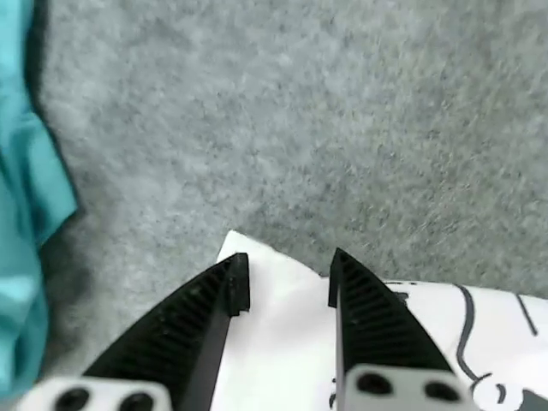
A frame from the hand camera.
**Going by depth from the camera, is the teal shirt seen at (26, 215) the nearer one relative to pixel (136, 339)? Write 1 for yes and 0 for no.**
0

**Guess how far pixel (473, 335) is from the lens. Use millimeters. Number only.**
141

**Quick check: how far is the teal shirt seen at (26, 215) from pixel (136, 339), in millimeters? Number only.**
66

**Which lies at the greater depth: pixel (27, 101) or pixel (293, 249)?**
pixel (293, 249)

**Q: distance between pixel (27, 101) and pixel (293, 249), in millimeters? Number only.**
106

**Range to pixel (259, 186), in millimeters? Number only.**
147

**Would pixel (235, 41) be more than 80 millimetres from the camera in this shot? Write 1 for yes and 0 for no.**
1

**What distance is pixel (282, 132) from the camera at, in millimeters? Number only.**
144

